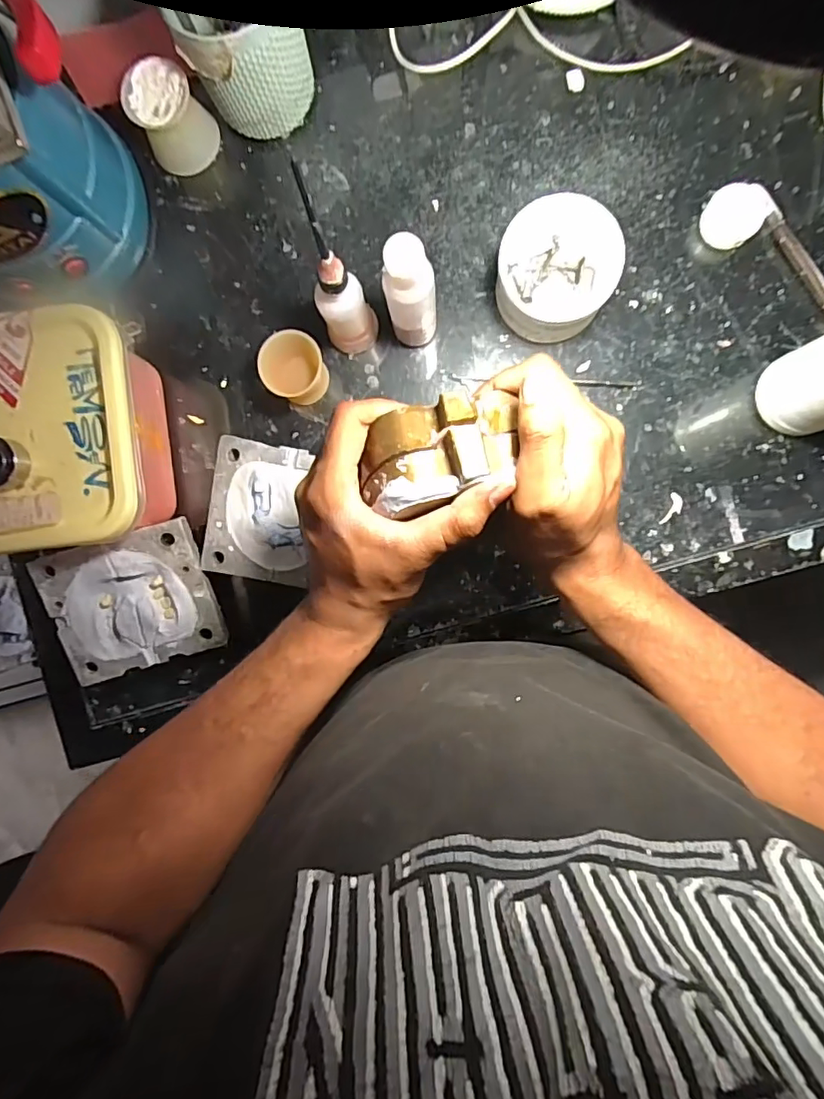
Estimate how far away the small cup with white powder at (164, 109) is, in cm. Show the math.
Endpoints: (135, 63), (206, 169)
Physical span ≈ 10.8 cm
Span in the image = √((206 - 135)² + (169 - 63)²) = 128 px
Focal length ≈ 550 px
Distance from the camera = focal length × physical span / span in the image = 550 × 10.8 / 128 = 46.4 cm
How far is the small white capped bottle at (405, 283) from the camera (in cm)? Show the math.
Endpoints: (406, 231), (411, 347)
Physical span ≈ 9.0 cm
Span in the image = √((411 - 406)² + (347 - 231)²) = 116 px
Distance from the camera = focal length × physical span / span in the image = 550 × 9.0 / 116 = 42.7 cm
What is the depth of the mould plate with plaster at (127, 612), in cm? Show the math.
Endpoints: (55, 625), (209, 580)
Physical span ≈ 13.4 cm
Span in the image = √((209 - 55)² + (625 - 580)²) = 160 px
Distance from the camera = focal length × physical span / span in the image = 550 × 13.4 / 160 = 46.1 cm
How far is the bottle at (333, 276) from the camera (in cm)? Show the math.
Endpoints: (291, 158), (371, 348)
Physical span ≈ 15.0 cm
Span in the image = √((371 - 291)² + (348 - 158)²) = 206 px
Distance from the camera = focal length × physical span / span in the image = 550 × 15.0 / 206 = 40.0 cm
